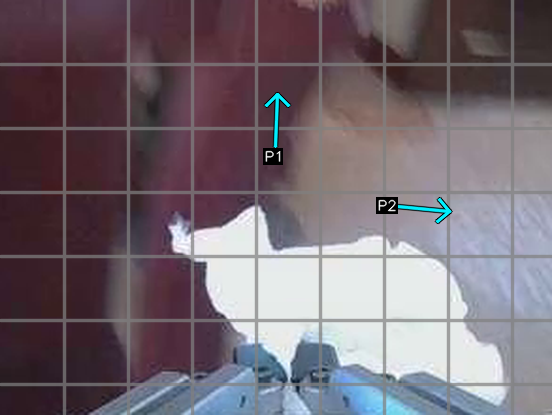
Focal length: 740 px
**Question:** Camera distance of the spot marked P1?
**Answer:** 36 centimetres

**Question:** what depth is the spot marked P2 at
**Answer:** 156 centimetres

